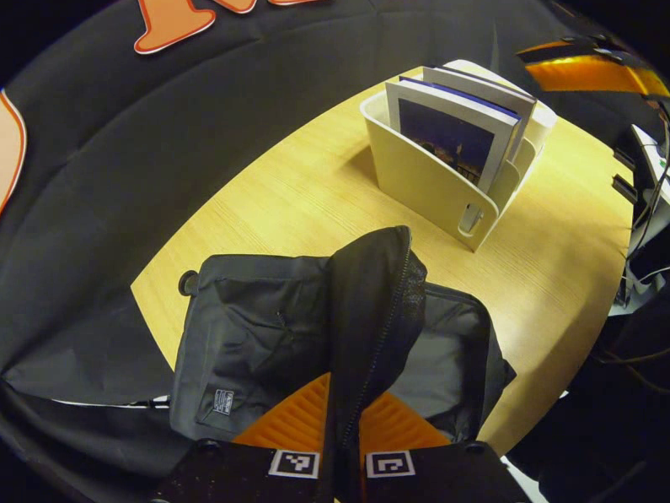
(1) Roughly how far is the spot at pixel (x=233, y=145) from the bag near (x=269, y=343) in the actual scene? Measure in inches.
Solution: 17.4in
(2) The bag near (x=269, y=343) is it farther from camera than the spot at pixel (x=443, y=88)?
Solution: Yes
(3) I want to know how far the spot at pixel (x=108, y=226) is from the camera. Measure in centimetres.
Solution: 37.4cm
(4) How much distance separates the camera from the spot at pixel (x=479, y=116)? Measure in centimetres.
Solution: 21.6cm
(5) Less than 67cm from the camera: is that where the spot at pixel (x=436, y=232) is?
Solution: Yes
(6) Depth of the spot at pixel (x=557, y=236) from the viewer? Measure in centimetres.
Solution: 38.7cm
